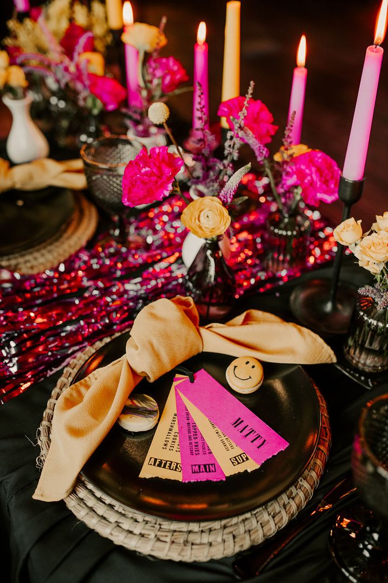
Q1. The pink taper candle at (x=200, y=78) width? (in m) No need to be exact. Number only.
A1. 0.02

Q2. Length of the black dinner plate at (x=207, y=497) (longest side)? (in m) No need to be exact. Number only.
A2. 0.26

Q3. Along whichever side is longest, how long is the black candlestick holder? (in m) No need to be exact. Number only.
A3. 0.21

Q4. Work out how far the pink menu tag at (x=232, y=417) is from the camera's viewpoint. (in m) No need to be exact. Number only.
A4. 0.87

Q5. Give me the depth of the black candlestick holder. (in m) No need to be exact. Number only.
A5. 1.09

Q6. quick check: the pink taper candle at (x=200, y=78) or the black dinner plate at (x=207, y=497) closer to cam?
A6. black dinner plate

